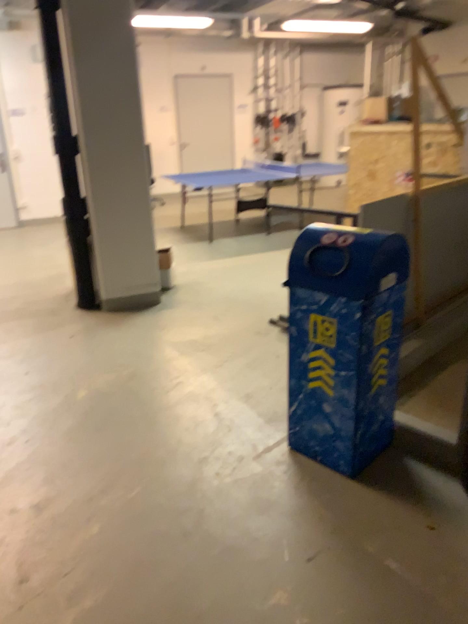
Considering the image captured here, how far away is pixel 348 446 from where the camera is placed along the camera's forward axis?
2.23 m

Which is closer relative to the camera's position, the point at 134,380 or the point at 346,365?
the point at 346,365

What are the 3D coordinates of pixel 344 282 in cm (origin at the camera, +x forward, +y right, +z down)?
(202, 44, -9)

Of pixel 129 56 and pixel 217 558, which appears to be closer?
pixel 217 558

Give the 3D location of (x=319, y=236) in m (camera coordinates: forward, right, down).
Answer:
(2.15, 0.36, -0.29)

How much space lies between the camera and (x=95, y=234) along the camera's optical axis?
412 cm

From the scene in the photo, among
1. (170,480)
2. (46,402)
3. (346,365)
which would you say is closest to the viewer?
(346,365)

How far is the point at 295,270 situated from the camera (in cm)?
218

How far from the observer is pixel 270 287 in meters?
4.93

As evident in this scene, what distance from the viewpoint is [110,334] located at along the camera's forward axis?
3.99 metres

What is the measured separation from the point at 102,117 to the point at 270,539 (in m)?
3.23

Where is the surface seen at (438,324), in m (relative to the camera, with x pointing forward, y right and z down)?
(3.76, 1.52, 0.14)

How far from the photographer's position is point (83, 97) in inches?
148

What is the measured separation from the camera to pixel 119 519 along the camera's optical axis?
83.3 inches

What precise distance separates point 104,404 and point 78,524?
955mm

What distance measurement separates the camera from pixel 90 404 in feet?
9.84

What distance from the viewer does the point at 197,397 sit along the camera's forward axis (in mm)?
3033

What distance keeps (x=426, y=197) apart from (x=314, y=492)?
2.56 m

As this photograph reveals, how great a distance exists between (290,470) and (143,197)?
8.82ft

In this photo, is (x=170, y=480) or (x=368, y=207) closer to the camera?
(x=170, y=480)

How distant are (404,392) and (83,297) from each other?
2759 mm

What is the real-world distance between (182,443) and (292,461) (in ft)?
1.85

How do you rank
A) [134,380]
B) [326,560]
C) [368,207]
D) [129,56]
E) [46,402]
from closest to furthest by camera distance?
[326,560]
[46,402]
[134,380]
[368,207]
[129,56]
